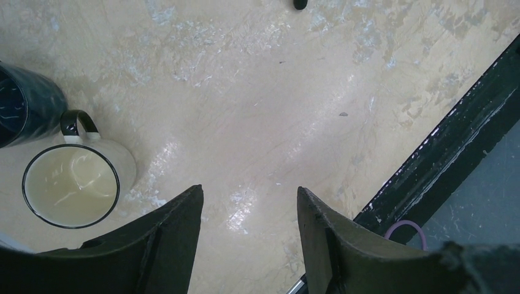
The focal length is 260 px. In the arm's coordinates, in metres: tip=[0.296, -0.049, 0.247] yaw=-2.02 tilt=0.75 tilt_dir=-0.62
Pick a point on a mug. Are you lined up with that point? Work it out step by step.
Mug: at (33, 101)
Spot straight below the gripper: (230, 148)
Error right in the picture ≈ -0.199 m
Error up in the picture ≈ 0.057 m
Picture right, in the arm's axes = (cos(yaw), sin(yaw)) = (cos(-2.02), sin(-2.02)) = (-0.434, -0.901)
Picture up, in the arm's axes = (-sin(yaw), cos(yaw)) = (0.901, -0.434)
Move = error right * picture right + error up * picture up = -0.199 * (-0.434, -0.901) + 0.057 * (0.901, -0.434) = (0.138, 0.155) m
Target = tip + move = (0.296, -0.049) + (0.138, 0.155) = (0.434, 0.106) m
Distance to move = sqrt(0.138^2 + 0.155^2) = 0.208 m
Lined up (within 0.02 m)? 0.208 >= 0.02, so no
